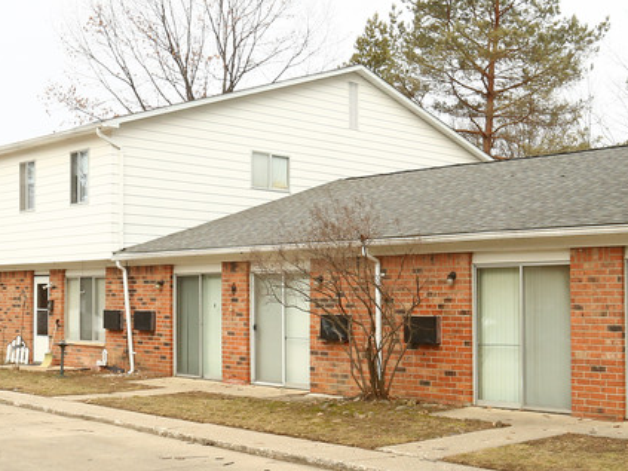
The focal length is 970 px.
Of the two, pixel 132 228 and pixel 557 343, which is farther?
pixel 132 228

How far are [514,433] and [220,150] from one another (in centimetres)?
1317

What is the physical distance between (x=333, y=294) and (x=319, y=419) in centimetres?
269

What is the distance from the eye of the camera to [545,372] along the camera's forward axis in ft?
43.8

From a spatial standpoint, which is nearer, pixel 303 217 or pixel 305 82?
pixel 303 217

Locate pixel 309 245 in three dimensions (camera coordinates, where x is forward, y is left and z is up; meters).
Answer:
(14.92, 0.03, -0.16)

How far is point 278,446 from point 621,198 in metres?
5.87

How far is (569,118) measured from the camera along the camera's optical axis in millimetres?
33349

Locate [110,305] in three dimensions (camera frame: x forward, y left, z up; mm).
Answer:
(22359, 4393, -1538)

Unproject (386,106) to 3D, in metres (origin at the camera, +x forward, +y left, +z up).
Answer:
(25.98, -1.98, 3.46)

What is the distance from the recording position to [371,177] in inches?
885

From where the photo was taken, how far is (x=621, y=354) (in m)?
12.2

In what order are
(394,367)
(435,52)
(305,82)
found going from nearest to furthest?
(394,367) < (305,82) < (435,52)

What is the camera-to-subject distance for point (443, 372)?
1463cm

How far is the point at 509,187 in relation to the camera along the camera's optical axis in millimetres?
16455

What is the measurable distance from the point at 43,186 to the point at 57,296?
2.65 m

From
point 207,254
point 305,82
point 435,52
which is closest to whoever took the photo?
point 207,254

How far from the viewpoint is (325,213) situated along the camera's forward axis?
17921 millimetres

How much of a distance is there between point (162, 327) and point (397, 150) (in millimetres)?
8663

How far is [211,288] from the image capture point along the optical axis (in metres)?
19.7

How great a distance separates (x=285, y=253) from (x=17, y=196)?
12.0 m

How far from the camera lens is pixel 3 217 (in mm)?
25780

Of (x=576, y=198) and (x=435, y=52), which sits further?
(x=435, y=52)
